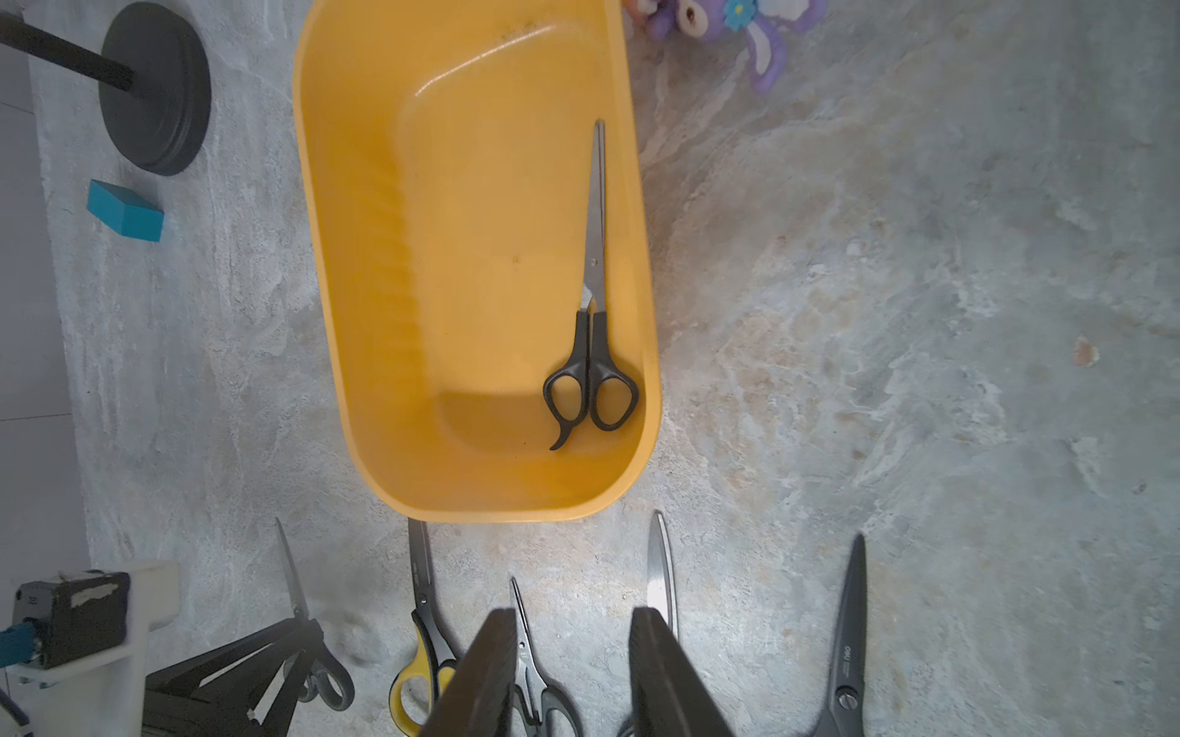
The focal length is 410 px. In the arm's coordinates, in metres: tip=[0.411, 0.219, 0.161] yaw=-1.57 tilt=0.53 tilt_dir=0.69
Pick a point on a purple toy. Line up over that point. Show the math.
Purple toy: pixel (735, 25)
Spot straight below the gripper: (666, 469)
Offset right in the image ~ 0.030 m
Offset up in the image ~ 0.193 m
Image right, in the arm's axes = (cos(yaw), sin(yaw)) = (cos(-1.57), sin(-1.57)) = (0.001, -1.000)
Image up, in the arm's axes = (-sin(yaw), cos(yaw)) = (1.000, 0.001)
Move = offset right * image right + offset up * image up = 0.030 * (0.001, -1.000) + 0.193 * (1.000, 0.001) = (0.193, -0.030) m
New position = tip + move = (0.411, 0.219) + (0.193, -0.030) = (0.604, 0.189) m
Distance to move = sqrt(0.193**2 + (-0.030)**2) = 0.195 m
Lined up already (within 0.02 m)? 0.195 >= 0.02, so no
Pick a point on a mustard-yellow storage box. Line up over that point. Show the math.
Mustard-yellow storage box: pixel (358, 255)
Spot straight below the gripper: (666, 469)
Offset right in the image ~ -0.165 m
Offset up in the image ~ 0.110 m
Image right, in the arm's axes = (cos(yaw), sin(yaw)) = (cos(-1.57), sin(-1.57)) = (0.001, -1.000)
Image up, in the arm's axes = (-sin(yaw), cos(yaw)) = (1.000, 0.001)
Move = offset right * image right + offset up * image up = -0.165 * (0.001, -1.000) + 0.110 * (1.000, 0.001) = (0.110, 0.165) m
New position = tip + move = (0.411, 0.219) + (0.110, 0.165) = (0.521, 0.384) m
Distance to move = sqrt(0.110**2 + 0.165**2) = 0.198 m
Lined up already (within 0.02 m)? 0.198 >= 0.02, so no
